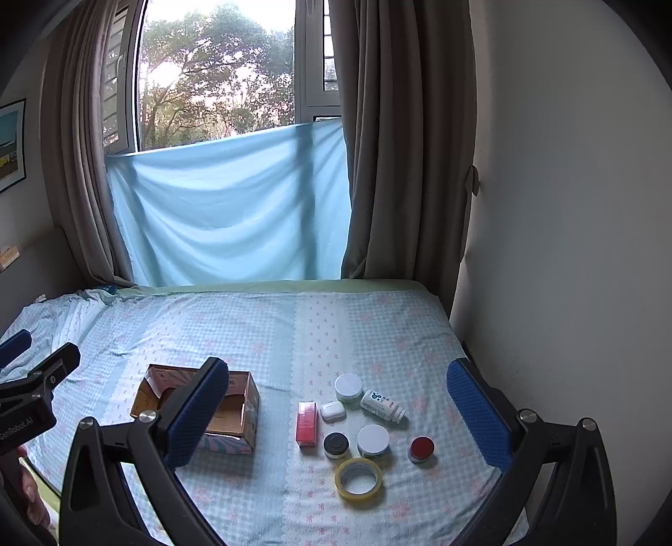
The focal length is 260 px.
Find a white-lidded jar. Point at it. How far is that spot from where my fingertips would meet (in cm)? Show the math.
Where the fingertips would meet: at (338, 358), depth ≈ 12.9 cm
White-lidded jar: at (348, 387), depth ≈ 60.2 cm
Ahead = object depth − fingertip depth = 60.2 − 12.9 = 47.3 cm
Right of the fingertips ≈ 2.8 cm
Down from the fingertips ≈ 21.0 cm
Straight-line distance = √(ahead² + right² + down²) = √(47.3² + 2.8² + 21.0²) = 51.8 cm
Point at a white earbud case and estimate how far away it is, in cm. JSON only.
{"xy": [333, 411], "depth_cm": 57.0}
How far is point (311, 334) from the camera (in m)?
0.805
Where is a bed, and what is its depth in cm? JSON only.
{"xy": [235, 336], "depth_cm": 79.5}
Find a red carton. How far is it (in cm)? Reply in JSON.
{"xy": [306, 422], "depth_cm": 52.1}
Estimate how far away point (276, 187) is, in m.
1.048
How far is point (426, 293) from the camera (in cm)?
97.5
